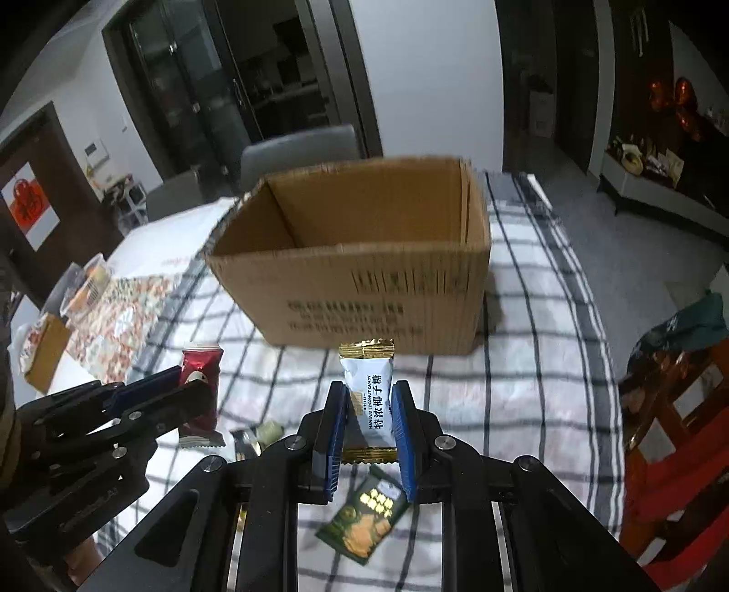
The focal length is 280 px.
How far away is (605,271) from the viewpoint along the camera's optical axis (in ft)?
3.720

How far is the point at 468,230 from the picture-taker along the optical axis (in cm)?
26.1

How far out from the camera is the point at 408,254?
0.172m

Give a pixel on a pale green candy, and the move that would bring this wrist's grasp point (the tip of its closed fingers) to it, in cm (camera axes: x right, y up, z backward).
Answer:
[266,430], offset (-10.4, -8.1, -12.5)

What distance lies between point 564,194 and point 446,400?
2.176 m

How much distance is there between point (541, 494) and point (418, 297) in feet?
0.540

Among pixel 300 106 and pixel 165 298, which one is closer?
pixel 165 298

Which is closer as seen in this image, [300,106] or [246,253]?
[246,253]

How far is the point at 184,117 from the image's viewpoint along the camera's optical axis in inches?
46.10

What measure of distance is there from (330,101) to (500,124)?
0.912 meters

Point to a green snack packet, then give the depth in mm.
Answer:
(365, 518), 192 mm

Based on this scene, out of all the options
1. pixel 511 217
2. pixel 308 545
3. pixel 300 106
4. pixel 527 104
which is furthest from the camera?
pixel 300 106

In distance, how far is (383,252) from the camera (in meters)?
0.174

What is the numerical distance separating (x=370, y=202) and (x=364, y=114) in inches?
43.78

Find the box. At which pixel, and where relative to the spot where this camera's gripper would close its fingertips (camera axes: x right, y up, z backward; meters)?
(365, 291), offset (-0.004, 0.053, -0.081)

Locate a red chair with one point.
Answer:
(674,456)

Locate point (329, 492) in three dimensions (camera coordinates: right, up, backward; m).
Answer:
(-0.011, -0.050, -0.067)

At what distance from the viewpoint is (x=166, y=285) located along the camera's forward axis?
48.7 cm

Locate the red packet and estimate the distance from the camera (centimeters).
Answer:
[207,416], 13.1 centimeters

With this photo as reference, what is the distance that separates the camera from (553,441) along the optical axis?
7.98 inches

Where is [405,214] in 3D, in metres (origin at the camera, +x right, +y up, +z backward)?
(0.043, 0.115, -0.310)

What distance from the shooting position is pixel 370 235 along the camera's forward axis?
0.344 meters
